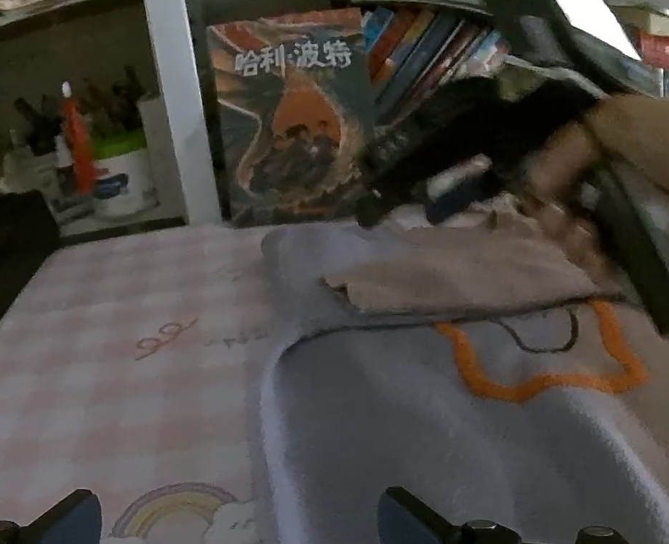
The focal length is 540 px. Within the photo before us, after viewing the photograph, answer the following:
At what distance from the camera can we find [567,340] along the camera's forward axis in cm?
34.9

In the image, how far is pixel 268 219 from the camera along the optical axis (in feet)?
1.952

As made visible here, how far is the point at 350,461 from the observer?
268 millimetres

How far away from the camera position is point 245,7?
0.778m

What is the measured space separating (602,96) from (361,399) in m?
0.210

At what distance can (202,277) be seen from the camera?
1.598 feet

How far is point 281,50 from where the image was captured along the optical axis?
0.556m

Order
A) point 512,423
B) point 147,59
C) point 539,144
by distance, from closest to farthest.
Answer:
1. point 539,144
2. point 512,423
3. point 147,59

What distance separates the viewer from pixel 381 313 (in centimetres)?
37.5

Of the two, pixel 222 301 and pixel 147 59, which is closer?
pixel 222 301

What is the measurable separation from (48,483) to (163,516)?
3.11 inches

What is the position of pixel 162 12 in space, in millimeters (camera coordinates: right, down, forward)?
(-170, -288, 518)

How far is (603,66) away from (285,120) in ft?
1.411

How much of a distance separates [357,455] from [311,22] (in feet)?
1.515

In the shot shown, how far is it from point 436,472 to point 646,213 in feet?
0.518

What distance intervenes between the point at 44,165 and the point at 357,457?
663mm

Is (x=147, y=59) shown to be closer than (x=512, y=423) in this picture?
No

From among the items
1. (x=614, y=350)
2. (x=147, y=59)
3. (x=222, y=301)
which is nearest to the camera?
(x=614, y=350)

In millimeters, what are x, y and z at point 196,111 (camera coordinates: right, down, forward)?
(-146, -182, 570)

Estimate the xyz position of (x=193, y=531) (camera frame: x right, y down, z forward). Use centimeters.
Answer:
(-6.5, 12.3, 22.9)

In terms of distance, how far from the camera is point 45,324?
42.4 cm

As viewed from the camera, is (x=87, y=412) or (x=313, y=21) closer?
(x=87, y=412)

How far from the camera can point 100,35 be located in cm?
76.1
